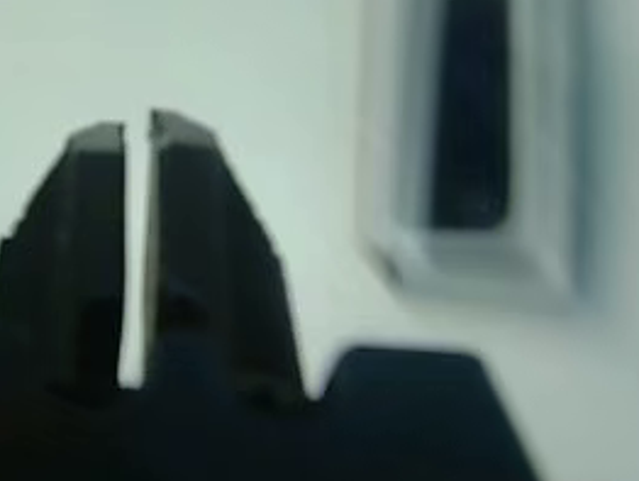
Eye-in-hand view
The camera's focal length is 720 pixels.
[request] Is pixel column 391, row 113 at less than 0.38m from the camera? Answer yes or no.
[reply] yes
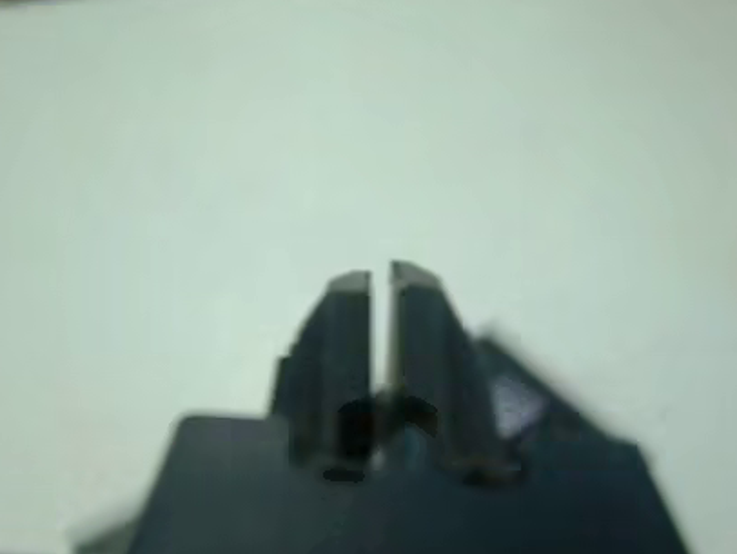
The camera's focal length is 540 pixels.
[request] Is pixel column 155, row 273 at less than 0.1m from the camera? Answer yes or no.
[reply] no
